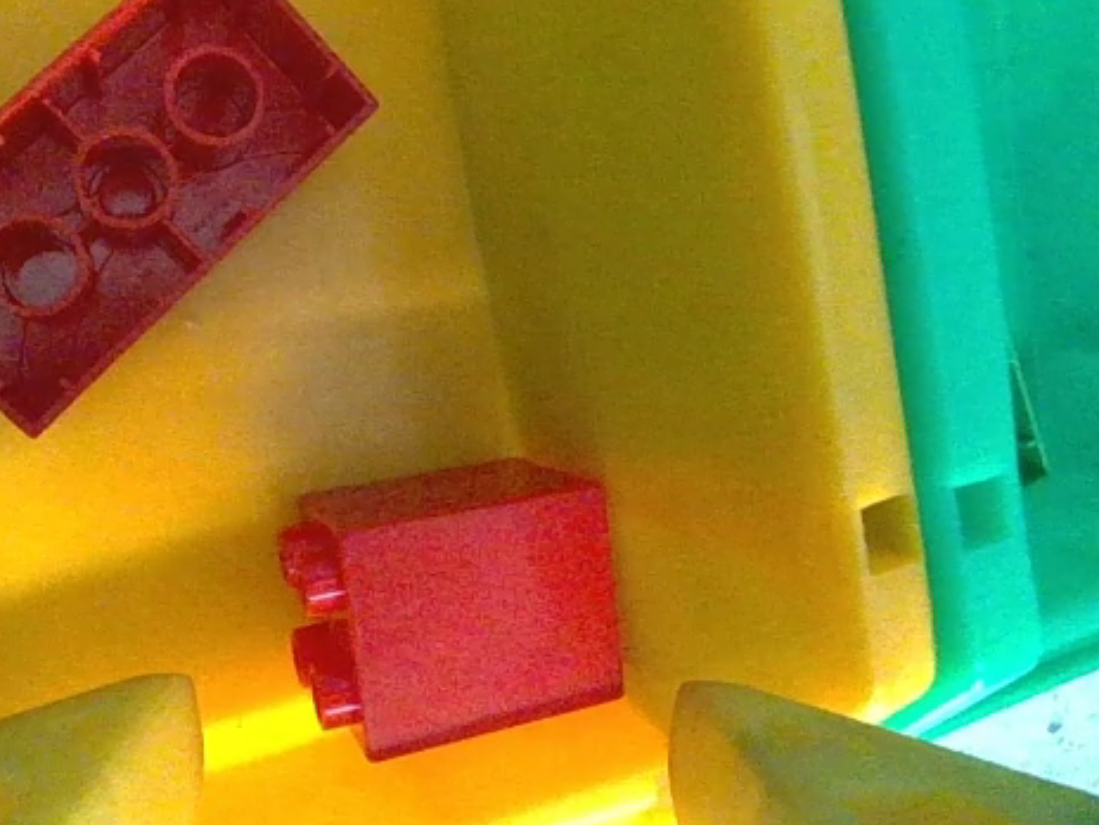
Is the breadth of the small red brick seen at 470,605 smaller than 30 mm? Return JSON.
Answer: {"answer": false}
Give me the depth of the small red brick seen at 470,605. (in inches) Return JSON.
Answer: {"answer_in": 4.9}
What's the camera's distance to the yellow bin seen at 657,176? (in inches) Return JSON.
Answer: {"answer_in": 4.1}
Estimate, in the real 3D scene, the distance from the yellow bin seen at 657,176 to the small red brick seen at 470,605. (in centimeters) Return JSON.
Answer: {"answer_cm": 6.0}
